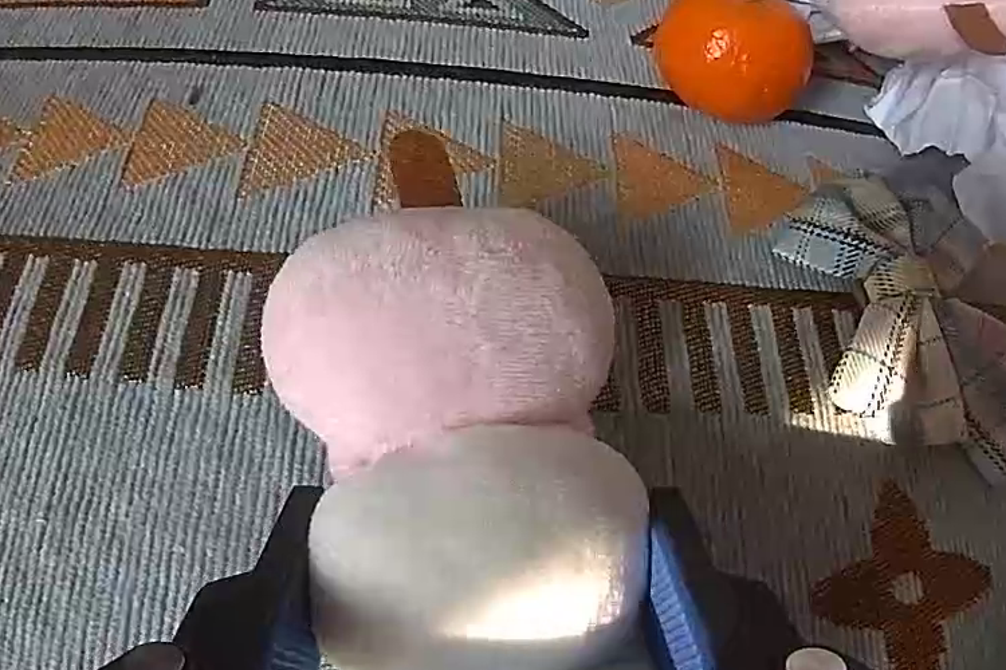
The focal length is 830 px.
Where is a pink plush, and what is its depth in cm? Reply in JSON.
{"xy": [417, 324], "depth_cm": 11.4}
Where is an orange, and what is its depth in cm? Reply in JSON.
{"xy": [730, 46], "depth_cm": 18.0}
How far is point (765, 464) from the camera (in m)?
0.148
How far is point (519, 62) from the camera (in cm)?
20.1
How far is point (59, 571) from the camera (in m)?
0.117
